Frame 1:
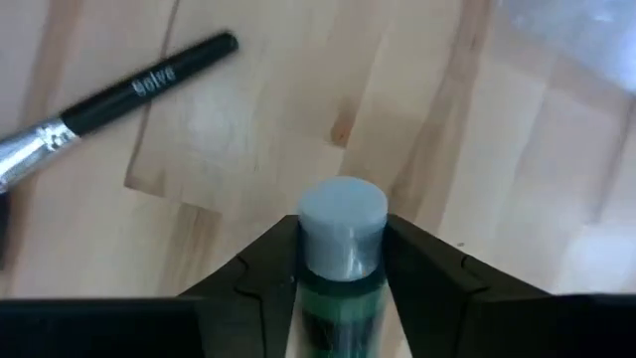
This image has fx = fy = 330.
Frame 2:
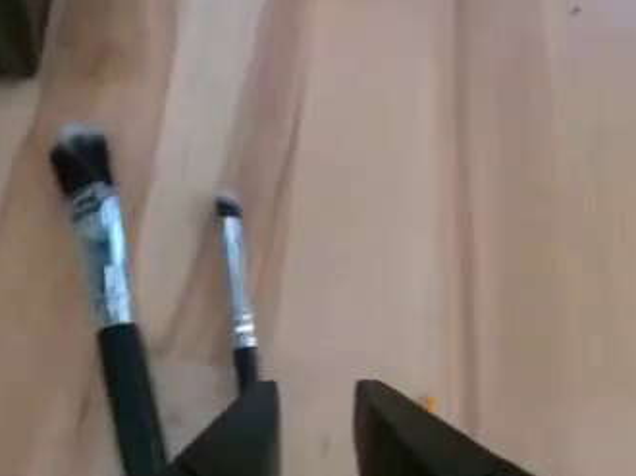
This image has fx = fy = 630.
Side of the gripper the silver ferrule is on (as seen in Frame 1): left
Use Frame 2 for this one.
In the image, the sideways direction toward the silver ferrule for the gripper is left.
